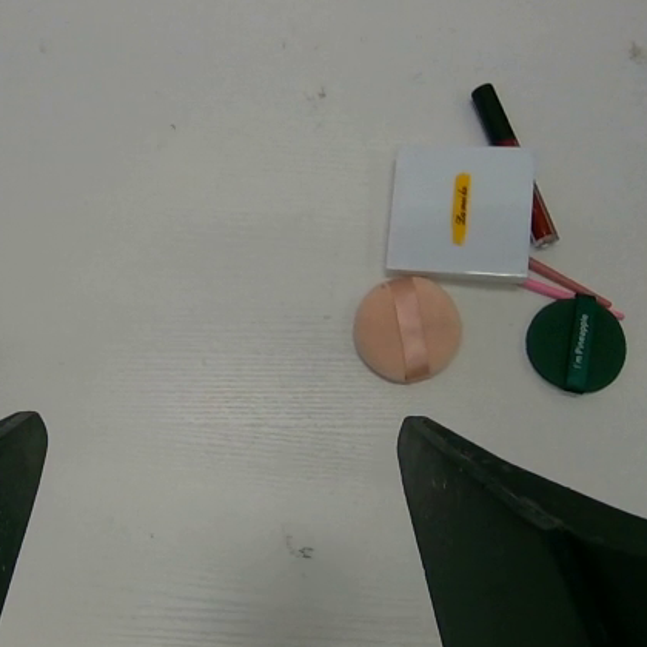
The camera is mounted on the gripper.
Q: If the palette @ column 461, row 213 is struck on the side facing toward the disc @ column 573, row 344, which way does it get knocked from the camera's view, right or left?
A: left
Q: Which way, rightward or leftward in the camera's view, must the disc @ column 573, row 344 be slid to knock into the palette @ column 461, row 213?
A: leftward
